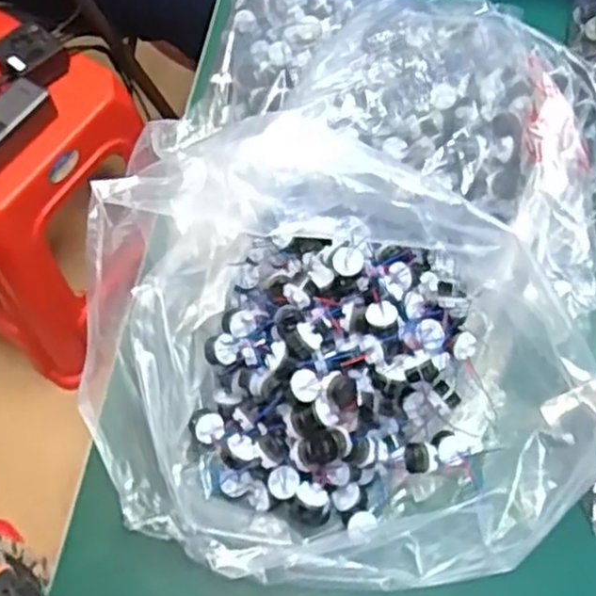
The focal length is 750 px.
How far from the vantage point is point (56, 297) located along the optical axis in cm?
113.6

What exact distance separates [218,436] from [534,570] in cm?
24.3

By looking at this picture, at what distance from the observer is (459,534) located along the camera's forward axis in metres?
0.519

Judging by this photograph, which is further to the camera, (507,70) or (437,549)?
(507,70)

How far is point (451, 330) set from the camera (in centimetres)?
53.8

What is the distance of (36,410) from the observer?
1355mm

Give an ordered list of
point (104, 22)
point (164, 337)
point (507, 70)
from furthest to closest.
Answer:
point (104, 22) → point (507, 70) → point (164, 337)

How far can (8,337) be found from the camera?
4.190ft

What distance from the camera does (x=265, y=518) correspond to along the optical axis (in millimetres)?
540

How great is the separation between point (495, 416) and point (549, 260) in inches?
4.93

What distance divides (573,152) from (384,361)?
0.729 feet

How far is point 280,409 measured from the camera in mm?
531

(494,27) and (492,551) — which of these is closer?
(492,551)

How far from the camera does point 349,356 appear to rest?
51.7 centimetres

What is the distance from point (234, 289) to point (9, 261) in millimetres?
582

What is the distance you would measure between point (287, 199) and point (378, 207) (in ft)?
0.196

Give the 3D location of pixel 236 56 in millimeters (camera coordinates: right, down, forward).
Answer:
(-57, -223, 675)

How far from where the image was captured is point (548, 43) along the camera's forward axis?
0.639m

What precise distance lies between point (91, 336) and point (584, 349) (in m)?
0.349

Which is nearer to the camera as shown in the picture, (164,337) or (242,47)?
(164,337)

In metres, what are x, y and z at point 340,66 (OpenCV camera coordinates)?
(0.031, -0.169, 0.532)

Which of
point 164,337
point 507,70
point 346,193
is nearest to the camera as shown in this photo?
point 346,193

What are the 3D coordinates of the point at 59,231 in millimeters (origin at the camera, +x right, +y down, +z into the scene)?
(-459, -130, 1448)
